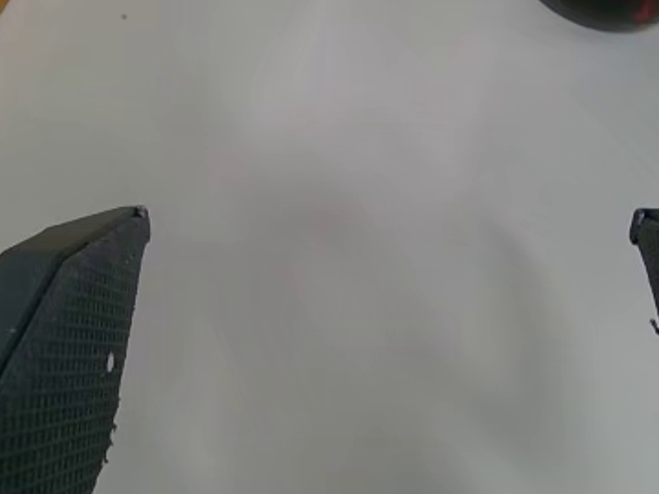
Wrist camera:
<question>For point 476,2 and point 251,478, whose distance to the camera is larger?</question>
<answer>point 476,2</answer>
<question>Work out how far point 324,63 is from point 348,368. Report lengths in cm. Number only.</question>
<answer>7.9</answer>
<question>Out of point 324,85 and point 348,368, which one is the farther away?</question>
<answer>point 324,85</answer>
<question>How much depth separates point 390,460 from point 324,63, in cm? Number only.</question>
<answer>3.4</answer>
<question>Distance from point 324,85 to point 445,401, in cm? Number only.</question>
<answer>8.3</answer>
